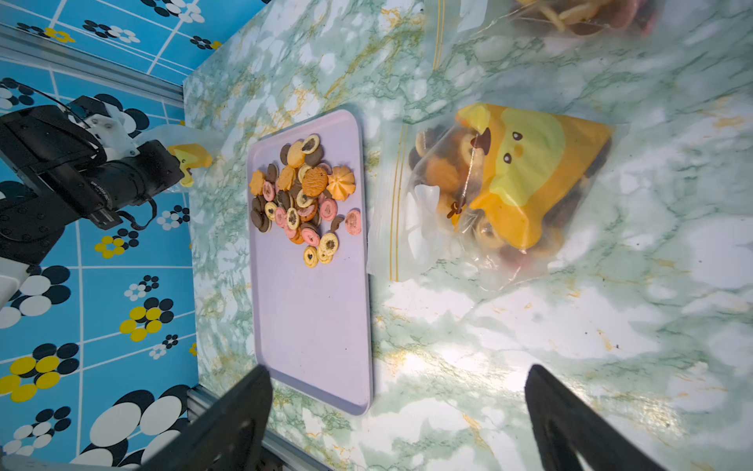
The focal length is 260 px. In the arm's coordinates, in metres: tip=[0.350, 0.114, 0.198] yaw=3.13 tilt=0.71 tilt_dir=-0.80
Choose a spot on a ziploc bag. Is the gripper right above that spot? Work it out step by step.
Ziploc bag: pixel (503, 165)
Spot straight below the gripper: (493, 289)
Gap right in the image: about 0.019 m
Gap up in the image: about 0.096 m
Image right, in the arm's axes = (cos(yaw), sin(yaw)) = (cos(3.13), sin(3.13)) = (-1.000, 0.012)
Image up, in the arm's axes = (-sin(yaw), cos(yaw)) = (-0.012, -1.000)
Move = gap right * image right + gap up * image up = 0.019 * (-1.000, 0.012) + 0.096 * (-0.012, -1.000) = (-0.020, -0.096) m
New position = tip + move = (0.350, 0.114) + (-0.020, -0.096) = (0.330, 0.018) m
Distance to move = sqrt((-0.020)^2 + (-0.096)^2) = 0.098 m
Lined up (within 0.02 m)? 0.098 >= 0.02, so no
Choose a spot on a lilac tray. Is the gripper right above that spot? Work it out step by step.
Lilac tray: pixel (312, 322)
Spot straight below the gripper: (493, 289)
Gap right in the image: about -0.257 m
Gap up in the image: about -0.074 m
Image right, in the arm's axes = (cos(yaw), sin(yaw)) = (cos(3.13), sin(3.13)) = (-1.000, 0.012)
Image up, in the arm's axes = (-sin(yaw), cos(yaw)) = (-0.012, -1.000)
Move = gap right * image right + gap up * image up = -0.257 * (-1.000, 0.012) + (-0.074) * (-0.012, -1.000) = (0.258, 0.071) m
New position = tip + move = (0.350, 0.114) + (0.258, 0.071) = (0.608, 0.185) m
Distance to move = sqrt(0.258^2 + 0.071^2) = 0.268 m
Lined up (within 0.02 m)? 0.268 >= 0.02, so no
